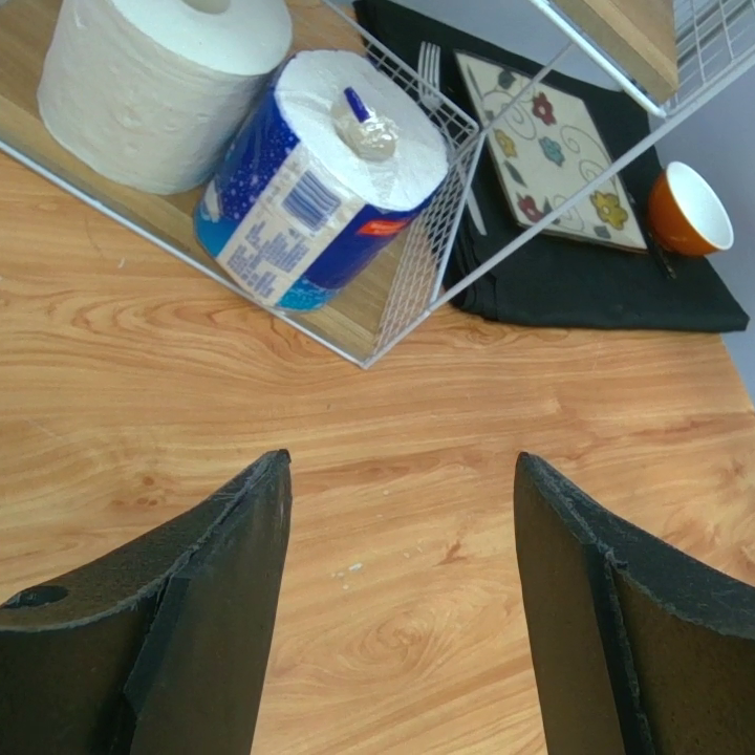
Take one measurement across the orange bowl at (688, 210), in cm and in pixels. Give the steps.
Physical span ≈ 10.5 cm
Edges: (663, 170), (705, 255)
Span in the image = sqrt((705 - 663)^2 + (255 - 170)^2) = 95 px
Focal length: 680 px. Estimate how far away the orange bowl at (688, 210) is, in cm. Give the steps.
Depth = focal length * physical span / span in the image = 680 * 10.5 / 95 = 75.2 cm
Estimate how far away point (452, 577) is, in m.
0.43
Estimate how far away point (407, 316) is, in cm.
45.3
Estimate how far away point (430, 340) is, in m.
0.51
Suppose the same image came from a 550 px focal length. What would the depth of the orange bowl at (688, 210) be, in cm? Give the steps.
Depth = focal length * physical span / span in the image = 550 * 10.5 / 95 = 60.8 cm
